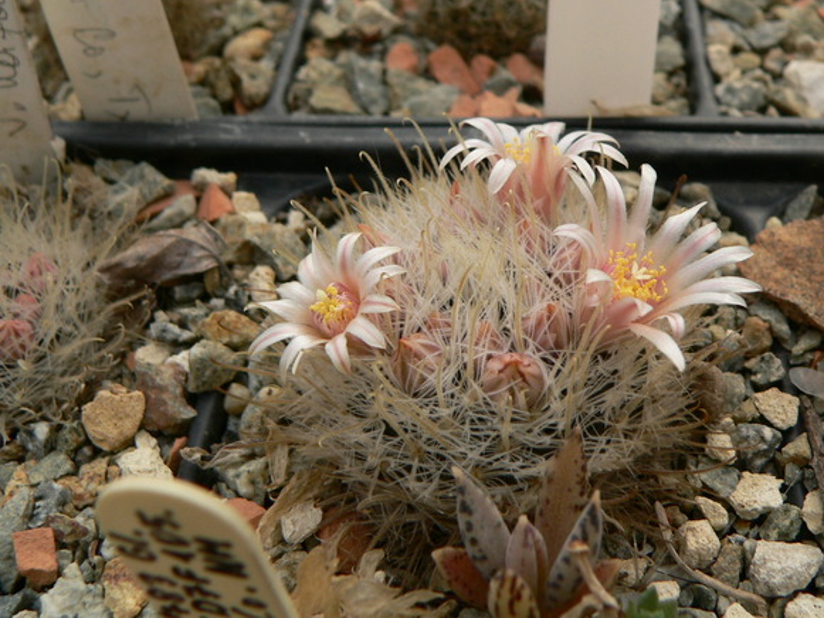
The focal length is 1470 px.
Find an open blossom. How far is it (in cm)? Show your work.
Location: (650, 268)
Opposite edges: (580, 189), (743, 304)
Apparent size = √((743 − 580)² + (304 − 189)²) = 199 px
Physical size ≈ 2.4 cm
Distance = focal length × physical size ÷ apparent size = 1470 × 2.4 ÷ 199 = 17.7 cm
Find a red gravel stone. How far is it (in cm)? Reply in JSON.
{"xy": [806, 272], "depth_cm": 20.5}
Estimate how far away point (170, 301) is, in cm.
21.1
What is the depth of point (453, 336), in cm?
17.1
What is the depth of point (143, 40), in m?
0.225
